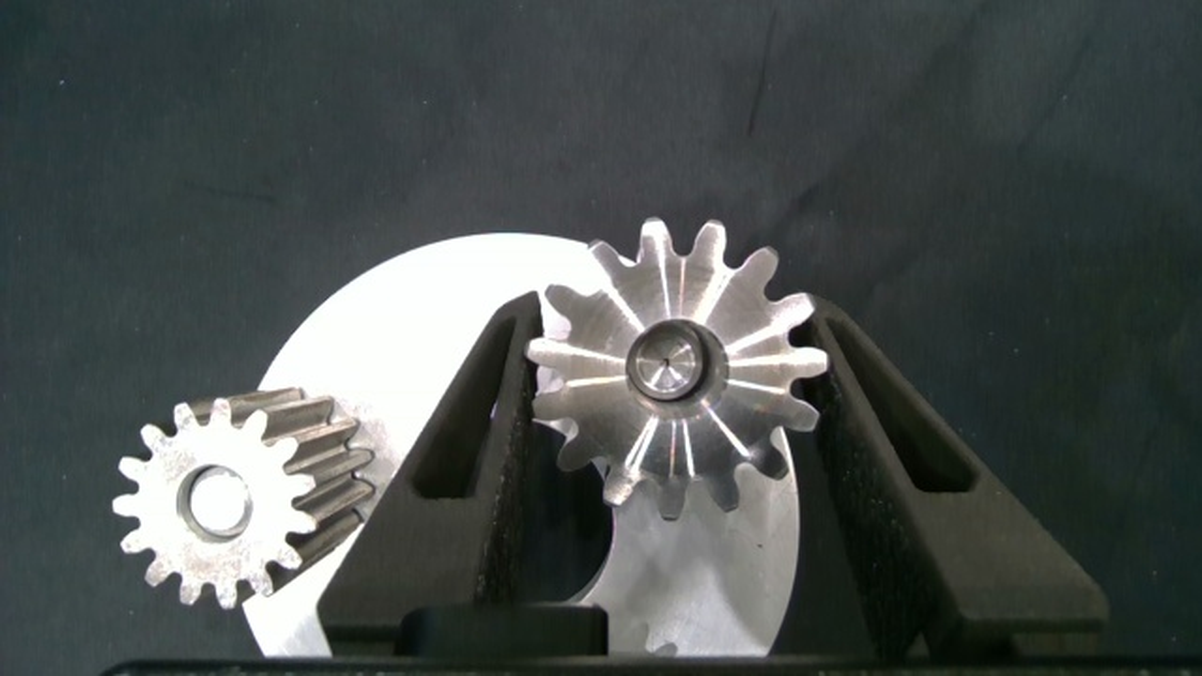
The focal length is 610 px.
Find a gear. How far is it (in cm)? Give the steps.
Position in the image: (678, 363)
Endpoints: (655, 221), (695, 479)
Size in pixels = √((695 - 655)² + (479 - 221)²) = 261 px
Actual size ≈ 4.2 cm
Distance = focal length × actual size / size in pixels = 610 × 4.2 / 261 = 9.8 cm
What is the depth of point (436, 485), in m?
0.081
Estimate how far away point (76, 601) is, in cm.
15.7
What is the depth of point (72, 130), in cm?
15.6
